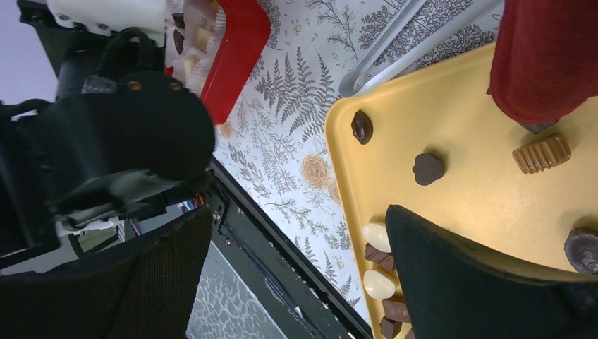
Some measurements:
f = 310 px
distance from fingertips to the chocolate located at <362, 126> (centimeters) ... 17
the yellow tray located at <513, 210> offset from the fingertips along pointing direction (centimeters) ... 5
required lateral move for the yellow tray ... right
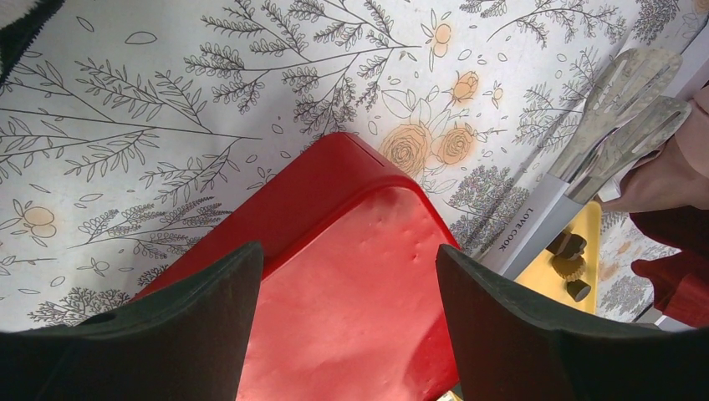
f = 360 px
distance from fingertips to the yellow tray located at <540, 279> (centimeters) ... 32
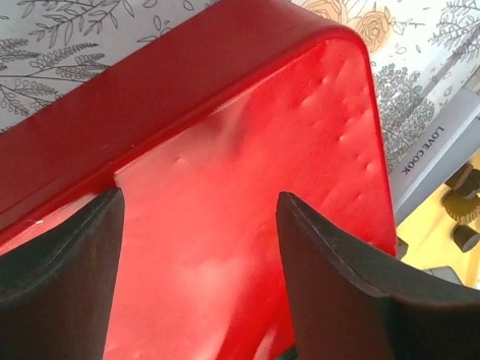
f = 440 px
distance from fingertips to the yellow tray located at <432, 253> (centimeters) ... 39
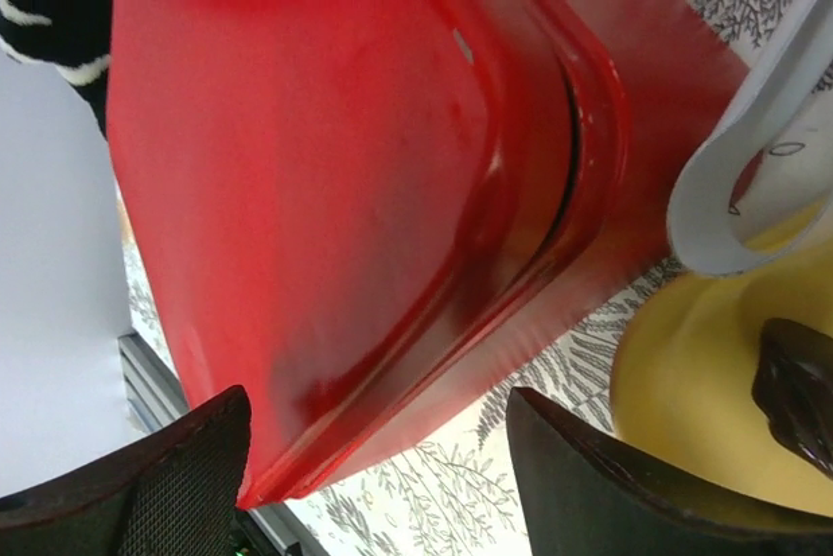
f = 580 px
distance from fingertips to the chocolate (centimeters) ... 9
